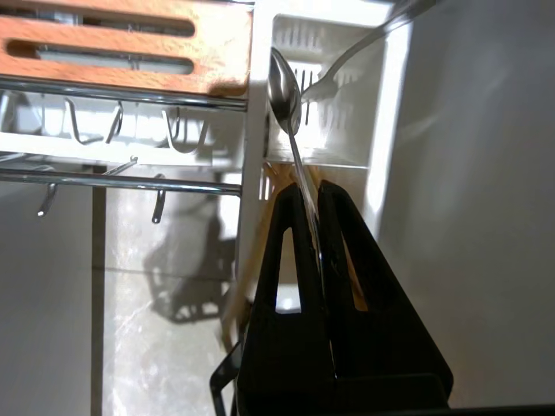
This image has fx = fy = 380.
1. Of the point at (203, 288) and the point at (13, 188), which sits deeper in the scene?
the point at (203, 288)
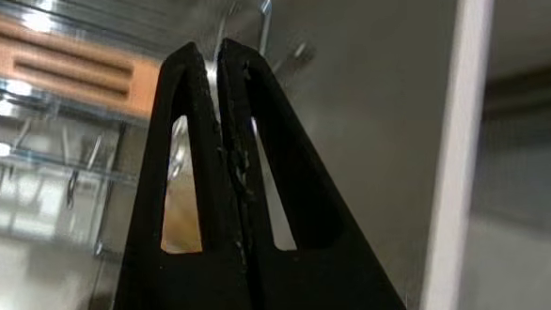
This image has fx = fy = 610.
2. Of the point at (444, 248) and the point at (31, 38), which sits deeper in the scene?
the point at (31, 38)
